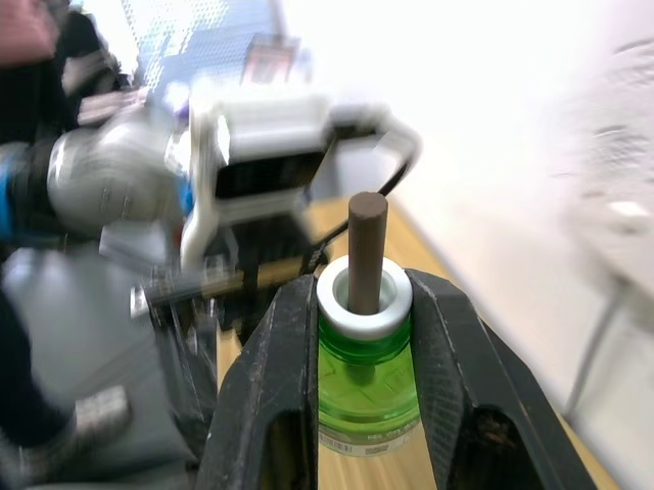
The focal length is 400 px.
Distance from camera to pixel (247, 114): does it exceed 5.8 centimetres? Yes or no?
Yes

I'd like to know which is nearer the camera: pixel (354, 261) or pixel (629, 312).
Pixel (354, 261)

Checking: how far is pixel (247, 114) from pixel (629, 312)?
Approximately 26.2 centimetres

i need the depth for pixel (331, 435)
Approximately 10.0 centimetres

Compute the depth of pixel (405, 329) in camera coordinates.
Approximately 8.9 centimetres

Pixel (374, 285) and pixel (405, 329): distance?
Approximately 1.4 centimetres

